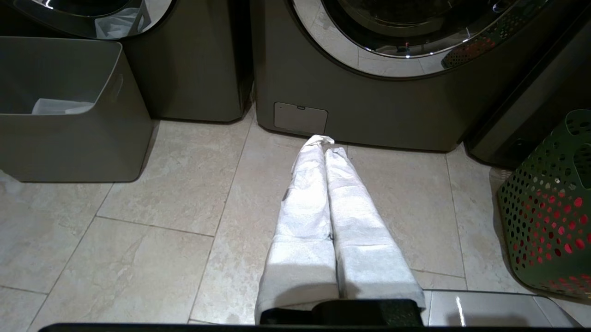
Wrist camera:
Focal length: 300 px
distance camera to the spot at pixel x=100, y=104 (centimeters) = 64.2
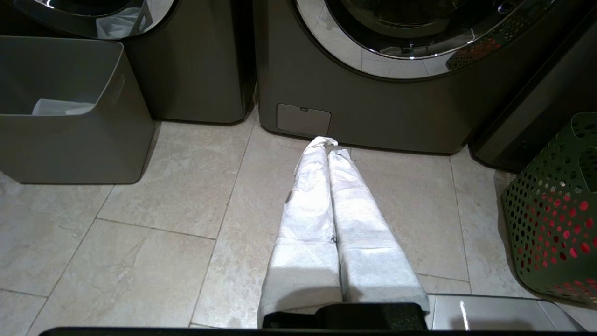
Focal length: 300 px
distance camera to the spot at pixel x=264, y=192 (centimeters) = 87.7
